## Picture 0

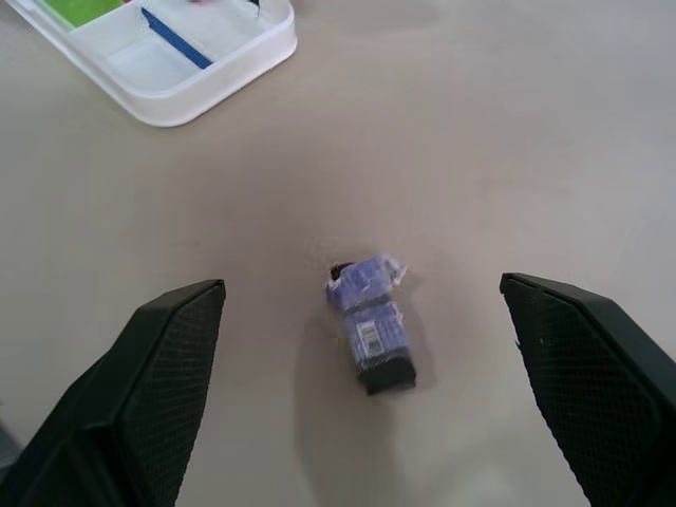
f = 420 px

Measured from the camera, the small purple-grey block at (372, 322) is 13.1 cm away.
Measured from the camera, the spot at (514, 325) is 9.9 cm away.
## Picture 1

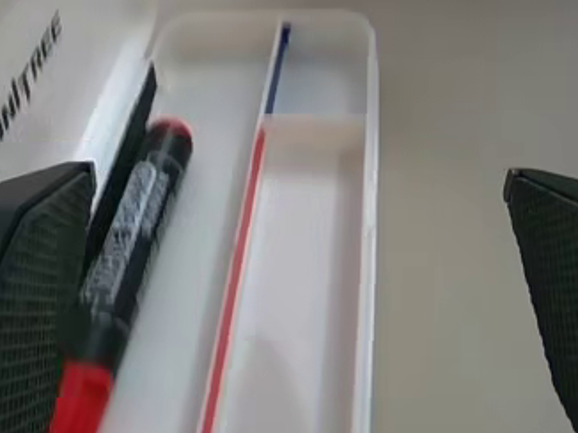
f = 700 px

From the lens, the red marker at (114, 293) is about 17.1 cm away.
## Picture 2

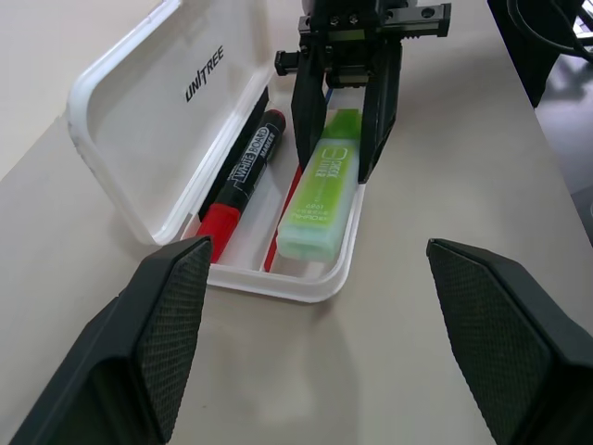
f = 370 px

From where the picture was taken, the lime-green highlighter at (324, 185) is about 16.2 cm away.
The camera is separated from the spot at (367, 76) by 20.6 cm.
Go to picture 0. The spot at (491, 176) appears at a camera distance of 17.7 cm.
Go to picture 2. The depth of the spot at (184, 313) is 7.7 cm.
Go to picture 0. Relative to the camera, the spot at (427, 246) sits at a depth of 15.9 cm.
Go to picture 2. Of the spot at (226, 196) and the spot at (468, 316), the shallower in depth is the spot at (468, 316).
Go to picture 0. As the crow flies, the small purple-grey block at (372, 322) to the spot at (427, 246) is 4.4 cm.
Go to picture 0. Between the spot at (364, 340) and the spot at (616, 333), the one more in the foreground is the spot at (616, 333).
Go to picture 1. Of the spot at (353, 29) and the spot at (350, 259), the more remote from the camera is the spot at (353, 29).
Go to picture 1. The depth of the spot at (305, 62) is 24.6 cm.
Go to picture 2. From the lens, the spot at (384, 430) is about 15.1 cm away.
